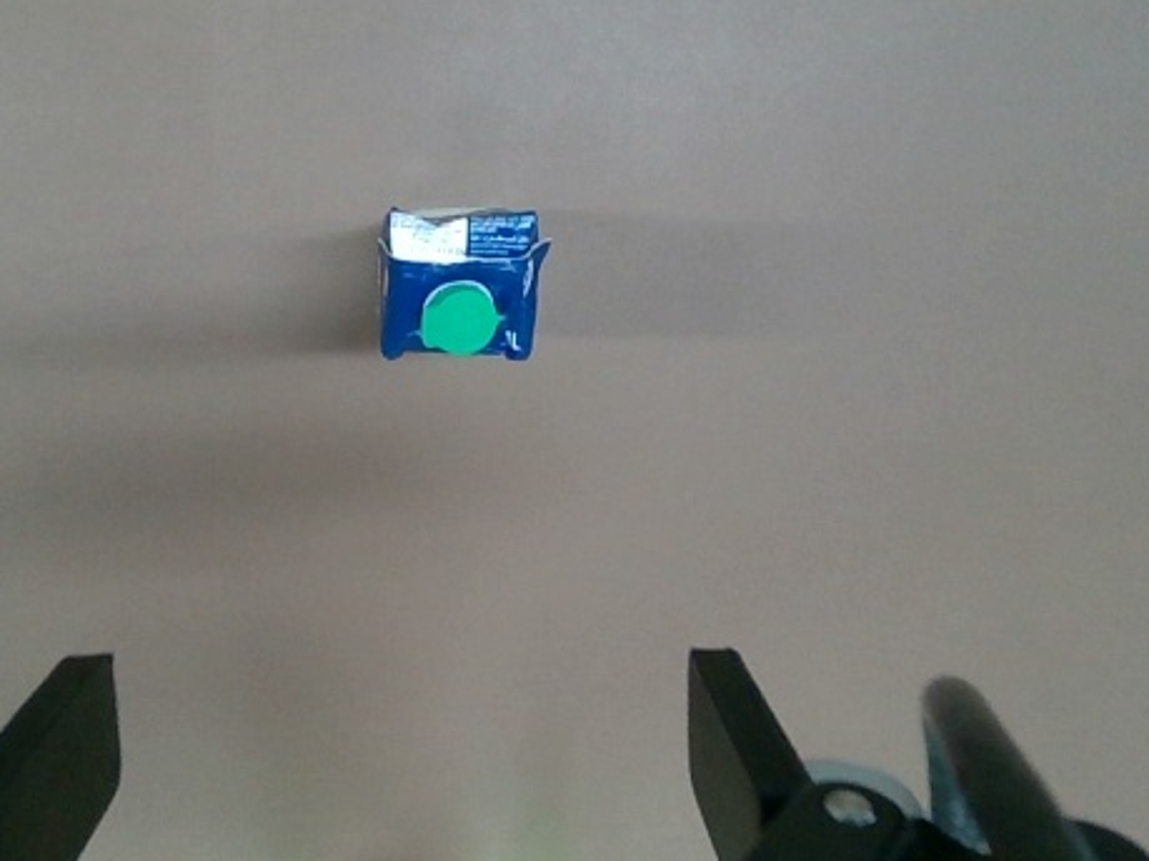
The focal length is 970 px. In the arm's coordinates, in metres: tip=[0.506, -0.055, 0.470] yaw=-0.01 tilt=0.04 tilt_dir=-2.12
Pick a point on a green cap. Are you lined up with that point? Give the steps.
Green cap: pixel (456, 311)
Going straight down, the gripper lands at: (447, 359)
Error right in the picture ~ 0.005 m
Error up in the picture ~ 0.022 m
Picture right, in the arm's axes = (cos(yaw), sin(yaw)) = (cos(-0.01), sin(-0.01)) = (1.000, -0.010)
Picture up, in the arm's axes = (-sin(yaw), cos(yaw)) = (0.010, 1.000)
Move = error right * picture right + error up * picture up = 0.005 * (1.000, -0.010) + 0.022 * (0.010, 1.000) = (0.005, 0.022) m
Goal = tip + move = (0.506, -0.055) + (0.005, 0.022) = (0.511, -0.033) m
Distance to move = sqrt(0.005**2 + 0.022**2) = 0.023 m
Lined up (within 0.02 m)? 0.023 >= 0.02, so no
